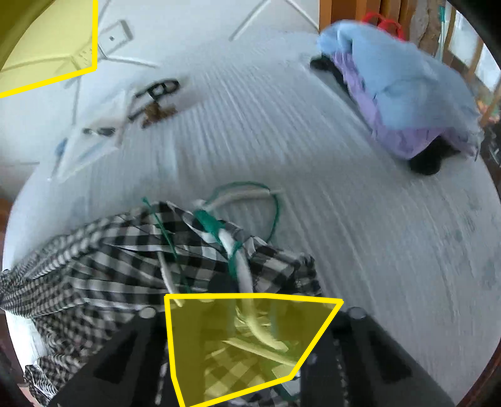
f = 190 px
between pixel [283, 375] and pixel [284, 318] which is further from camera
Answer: Pixel [283, 375].
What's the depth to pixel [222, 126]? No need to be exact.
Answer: 0.20 m.
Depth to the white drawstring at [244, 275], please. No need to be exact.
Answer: 0.10 m.
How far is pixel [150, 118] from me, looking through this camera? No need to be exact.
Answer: 0.22 m.
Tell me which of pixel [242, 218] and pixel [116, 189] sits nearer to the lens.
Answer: Pixel [242, 218].
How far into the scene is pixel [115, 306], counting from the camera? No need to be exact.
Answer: 0.13 m.
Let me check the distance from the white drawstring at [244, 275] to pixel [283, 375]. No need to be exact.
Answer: 0.09 m.
